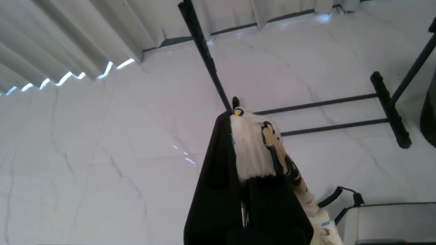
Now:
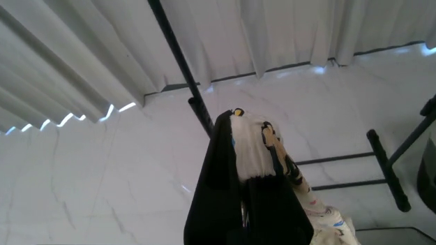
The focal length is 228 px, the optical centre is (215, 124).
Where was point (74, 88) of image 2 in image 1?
[71, 41]
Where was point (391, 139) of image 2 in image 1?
[396, 80]
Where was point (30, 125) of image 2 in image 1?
[30, 85]
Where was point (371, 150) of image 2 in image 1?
[374, 91]
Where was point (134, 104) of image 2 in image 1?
[133, 60]
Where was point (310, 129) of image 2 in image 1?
[311, 75]
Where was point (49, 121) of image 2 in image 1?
[48, 80]
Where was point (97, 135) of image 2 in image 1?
[96, 91]
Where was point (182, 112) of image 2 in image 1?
[180, 67]
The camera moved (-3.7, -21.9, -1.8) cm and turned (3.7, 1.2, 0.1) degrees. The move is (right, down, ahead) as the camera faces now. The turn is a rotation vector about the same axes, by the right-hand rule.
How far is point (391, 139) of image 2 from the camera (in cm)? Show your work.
In image 1: (396, 80)
Lens distortion: small
Without the rotation = (396, 80) rotated by (-3.7, -1.2, -0.1) degrees = (386, 95)
Parallax in y = 95 - 139 = -44 px
Pixels from centre = 95 - 124 = -29 px
Depth = (focal length · move down - pixels from centre · move ahead) / parallax = (228 · (-21.9) - (-29) · (-1.8)) / (-44) = (-4993.2 - 52.2) / (-44) = -5045.4 / (-44) = 114.7 cm
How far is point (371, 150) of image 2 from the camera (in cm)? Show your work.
In image 1: (374, 91)
Lens distortion: small
Without the rotation = (374, 91) rotated by (-3.7, -1.2, -0.1) degrees = (366, 106)
Parallax in y = 106 - 150 = -44 px
Pixels from centre = 106 - 124 = -18 px
Depth = (focal length · move down - pixels from centre · move ahead) / parallax = (228 · (-21.9) - (-18) · (-1.8)) / (-44) = (-4993.2 - 32.4) / (-44) = -5025.6 / (-44) = 114.2 cm
